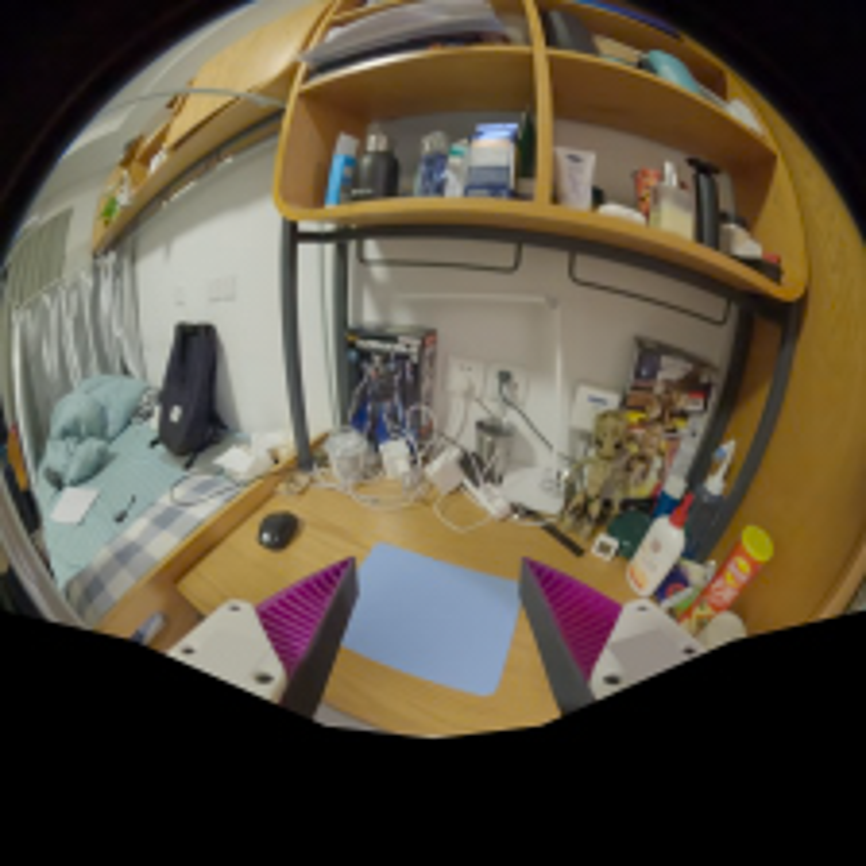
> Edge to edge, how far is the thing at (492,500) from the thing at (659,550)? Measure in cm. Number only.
25.2
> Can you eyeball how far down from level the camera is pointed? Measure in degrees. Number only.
29
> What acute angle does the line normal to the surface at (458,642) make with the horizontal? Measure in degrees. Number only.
89
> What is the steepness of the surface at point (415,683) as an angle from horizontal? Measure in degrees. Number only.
0
